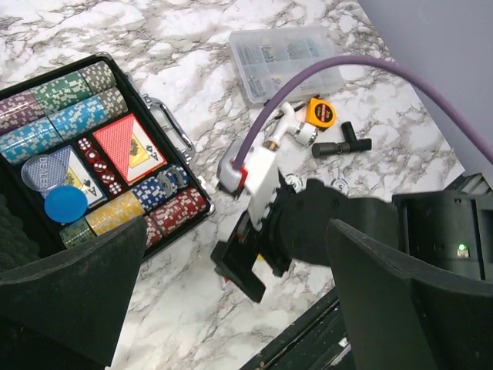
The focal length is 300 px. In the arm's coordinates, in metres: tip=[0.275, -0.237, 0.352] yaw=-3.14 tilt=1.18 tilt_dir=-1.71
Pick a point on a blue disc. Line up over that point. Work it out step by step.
Blue disc: pixel (65, 203)
Going straight down, the gripper lands at: (171, 259)
Gap right in the picture ≈ -0.145 m
Gap up in the picture ≈ 0.066 m
Picture right, in the arm's axes = (cos(yaw), sin(yaw)) = (cos(-3.14), sin(-3.14)) = (-1.000, -0.002)
Picture up, in the arm's axes = (-sin(yaw), cos(yaw)) = (0.002, -1.000)
Move = gap right · picture right + gap up · picture up = -0.145 · (-1.000, -0.002) + 0.066 · (0.002, -1.000) = (0.145, -0.066) m
New position = tip + move = (0.275, -0.237) + (0.145, -0.066) = (0.420, -0.303) m
Length of the move = √(0.145² + (-0.066)²) = 0.159 m
Lined up already (within 0.02 m)? 0.159 ≥ 0.02, so no
